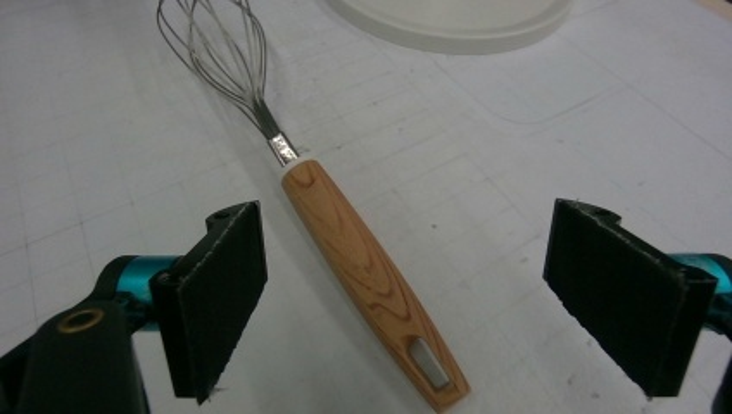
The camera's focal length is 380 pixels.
The whisk at column 346, row 250 is how far from the camera in centimeters? Reply in plain English.
Looking through the camera, the whisk at column 346, row 250 is about 15.5 centimeters away.
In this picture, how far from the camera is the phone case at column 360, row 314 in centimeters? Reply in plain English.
This image doesn't seem to have a phone case in it.
Estimate the true distance between point column 368, row 392 and point column 401, row 61. (Unit: centimeters) Reply in plain English.
In the real scene, point column 368, row 392 and point column 401, row 61 are separated by 20.1 centimeters, point to point.
